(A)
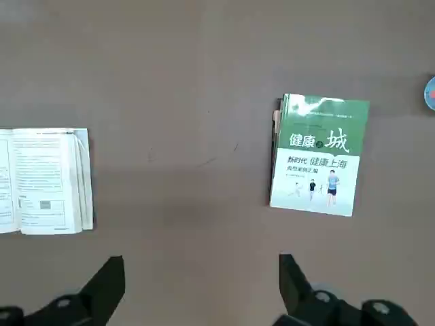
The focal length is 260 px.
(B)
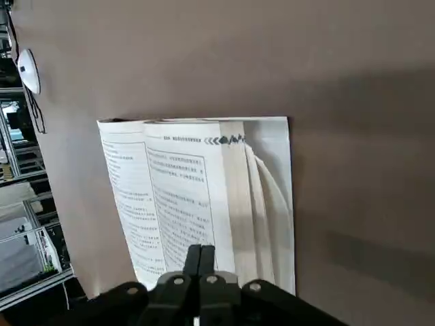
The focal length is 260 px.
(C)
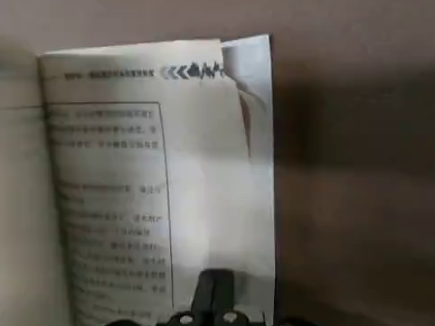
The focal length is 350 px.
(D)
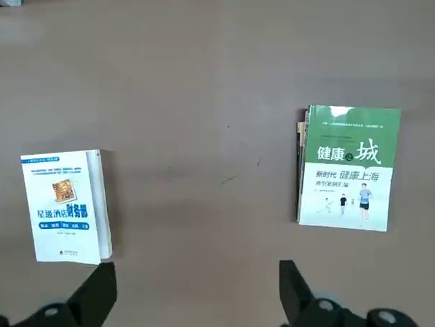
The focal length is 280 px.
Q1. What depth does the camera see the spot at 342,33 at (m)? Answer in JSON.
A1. {"result_m": 0.563}

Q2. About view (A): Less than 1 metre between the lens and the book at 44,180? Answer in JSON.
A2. {"result": true}

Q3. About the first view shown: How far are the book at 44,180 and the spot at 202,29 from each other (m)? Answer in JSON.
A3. {"result_m": 0.482}

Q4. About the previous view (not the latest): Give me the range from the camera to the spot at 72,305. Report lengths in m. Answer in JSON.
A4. {"result_m": 0.180}

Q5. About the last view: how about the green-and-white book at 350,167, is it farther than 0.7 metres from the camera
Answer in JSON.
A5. {"result": false}

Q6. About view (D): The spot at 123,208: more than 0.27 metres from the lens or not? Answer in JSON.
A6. {"result": true}

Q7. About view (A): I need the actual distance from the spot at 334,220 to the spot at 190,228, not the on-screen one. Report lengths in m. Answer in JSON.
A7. {"result_m": 0.330}

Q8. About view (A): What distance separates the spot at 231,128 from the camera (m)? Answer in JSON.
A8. {"result_m": 0.589}

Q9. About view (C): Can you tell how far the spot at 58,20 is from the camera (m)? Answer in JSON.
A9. {"result_m": 0.268}

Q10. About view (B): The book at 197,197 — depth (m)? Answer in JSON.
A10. {"result_m": 0.207}

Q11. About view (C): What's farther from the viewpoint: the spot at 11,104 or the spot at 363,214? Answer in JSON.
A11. {"result": "spot at 11,104"}

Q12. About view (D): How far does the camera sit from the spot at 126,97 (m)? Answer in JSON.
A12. {"result_m": 0.592}

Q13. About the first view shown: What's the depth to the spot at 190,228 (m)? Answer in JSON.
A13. {"result_m": 0.617}

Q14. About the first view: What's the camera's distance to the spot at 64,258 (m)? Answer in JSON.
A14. {"result_m": 0.639}

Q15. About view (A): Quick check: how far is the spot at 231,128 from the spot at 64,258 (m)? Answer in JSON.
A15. {"result_m": 0.515}

